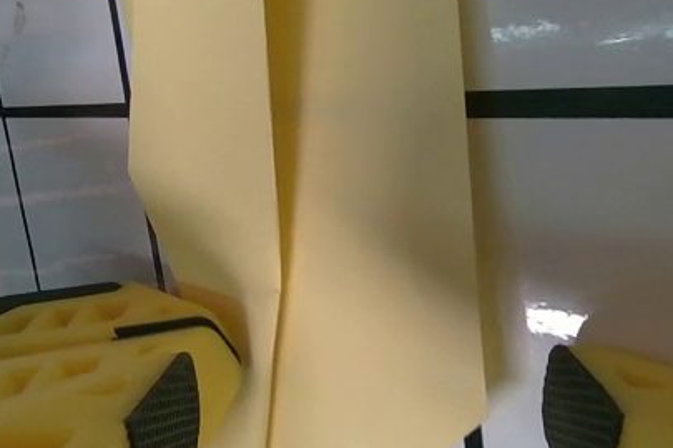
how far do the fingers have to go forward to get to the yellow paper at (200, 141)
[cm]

5.3 centimetres.

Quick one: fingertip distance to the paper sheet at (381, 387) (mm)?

30 millimetres.

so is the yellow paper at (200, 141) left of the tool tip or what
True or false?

True.

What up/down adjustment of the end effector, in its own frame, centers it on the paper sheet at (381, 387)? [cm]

Down by 2.2 centimetres.

